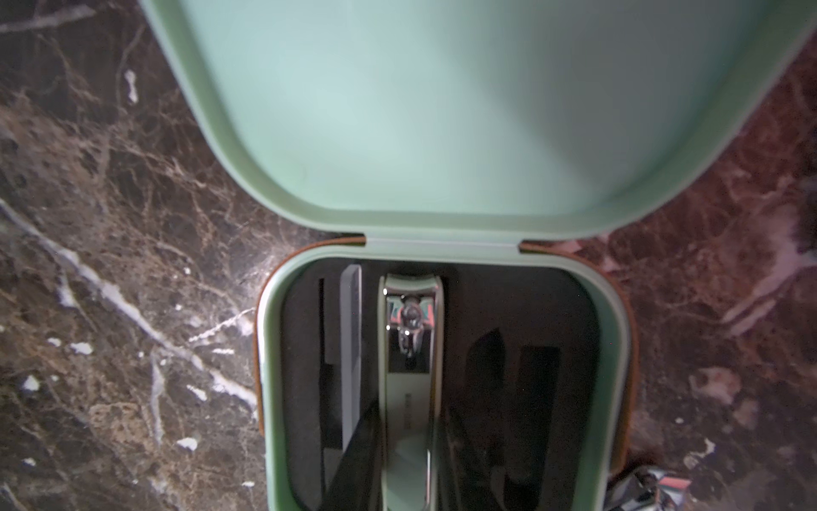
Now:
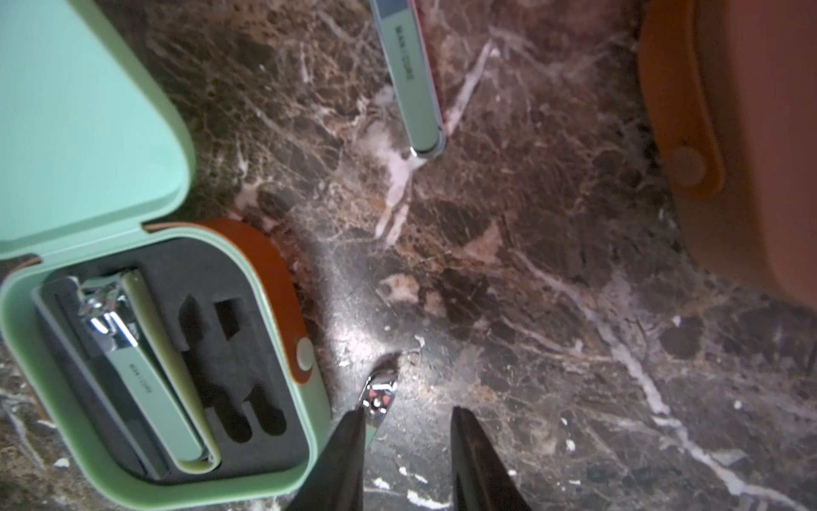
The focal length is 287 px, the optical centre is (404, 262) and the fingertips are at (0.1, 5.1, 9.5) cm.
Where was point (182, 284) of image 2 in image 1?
[496, 314]
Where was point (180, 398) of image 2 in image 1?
[433, 446]
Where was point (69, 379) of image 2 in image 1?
[286, 377]
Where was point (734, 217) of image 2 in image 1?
out of view
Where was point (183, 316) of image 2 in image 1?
[474, 350]
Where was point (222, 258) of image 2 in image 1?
[584, 304]
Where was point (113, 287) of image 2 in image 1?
[428, 297]
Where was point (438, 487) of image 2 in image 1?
out of view
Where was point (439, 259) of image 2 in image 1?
[778, 368]
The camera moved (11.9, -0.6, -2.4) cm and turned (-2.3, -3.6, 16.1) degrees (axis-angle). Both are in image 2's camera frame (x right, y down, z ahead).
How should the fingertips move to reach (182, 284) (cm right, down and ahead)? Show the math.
In image 1: (496, 314)
Lens distortion: small
Without the rotation = (496, 314) rotated by (2.3, 3.6, -16.1) degrees = (525, 273)
Shift in x = 525 - 182 = 343 px
Pixels from centre = 525 - 404 = 121 px
Depth = (focal length * move right - pixels from centre * move ahead) / shift = (287 * 11.9 - 121 * (-2.4)) / 343 = (3415.3 - (-290.4)) / 343 = 3705.7 / 343 = 10.8 cm
Right of the camera = (x - centre x) * depth / focal length = (182 - 404) * 10.8 / 287 = -8.4 cm
Down from the camera = (y - centre y) * depth / focal length = (284 - 262) * 10.8 / 287 = 0.8 cm
From the fingertips = (right, down, depth) - fingertips = (-8.4, 0.8, 10.8) - (0.1, 5.1, 9.5) = (-8.5, -4.3, 1.3) cm
Between the fingers? no
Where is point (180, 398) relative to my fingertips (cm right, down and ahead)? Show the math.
In image 1: (433, 446)
Lens distortion: small
Without the rotation = (433, 446) rotated by (2.3, 3.6, -16.1) degrees = (498, 415)
Shift in x = 498 - 180 = 318 px
Pixels from centre = 498 - 404 = 94 px
Depth = (focal length * move right - pixels from centre * move ahead) / shift = (287 * 11.9 - 94 * (-2.4)) / 318 = (3415.3 - (-225.6)) / 318 = 3640.9 / 318 = 11.4 cm
Right of the camera ≈ -8.9 cm
Down from the camera ≈ 5.1 cm
From the fingertips = (right, down, depth) - fingertips = (-8.9, 5.1, 11.4) - (0.1, 5.1, 9.5) = (-9.0, 0.0, 1.9) cm
Between the fingers? no
